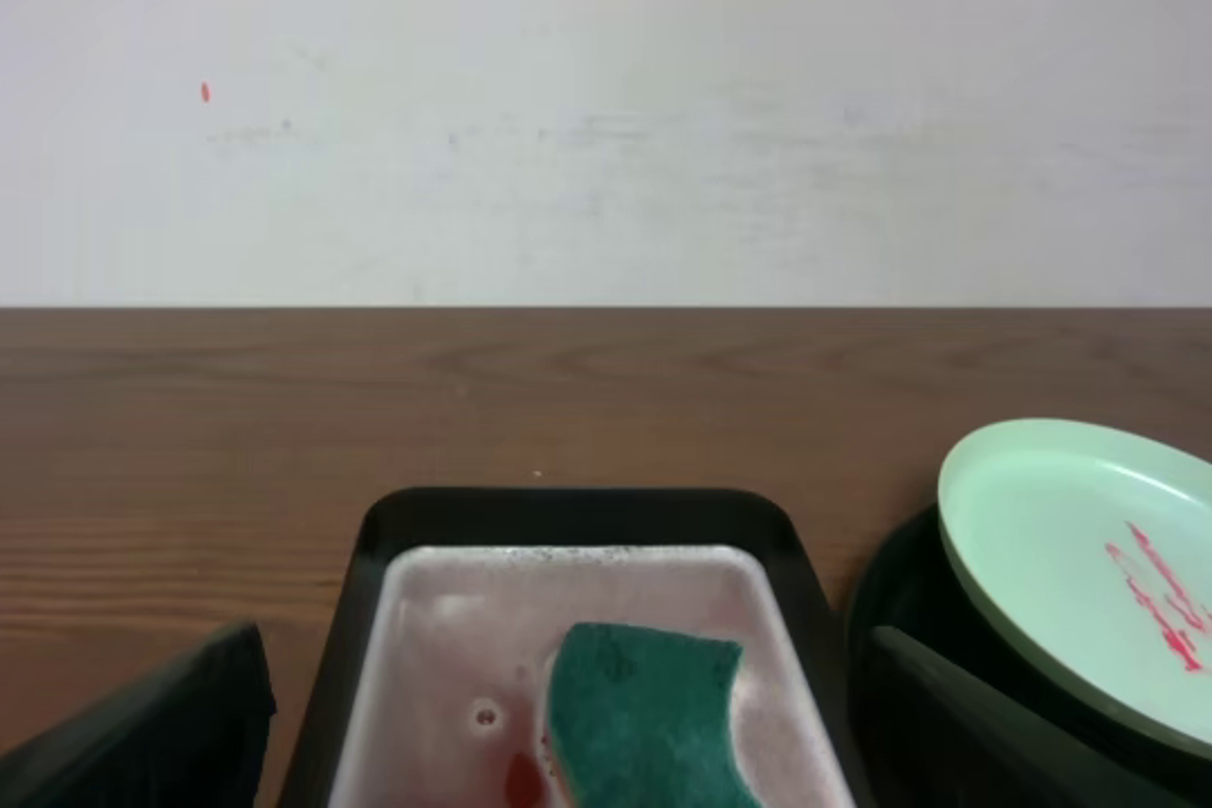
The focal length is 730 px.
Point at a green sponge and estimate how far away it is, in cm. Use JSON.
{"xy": [638, 696], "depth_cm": 24.8}
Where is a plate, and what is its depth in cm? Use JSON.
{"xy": [1107, 537], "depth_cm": 34.4}
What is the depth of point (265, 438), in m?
0.43
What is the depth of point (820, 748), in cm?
25.8
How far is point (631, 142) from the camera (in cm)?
54.2
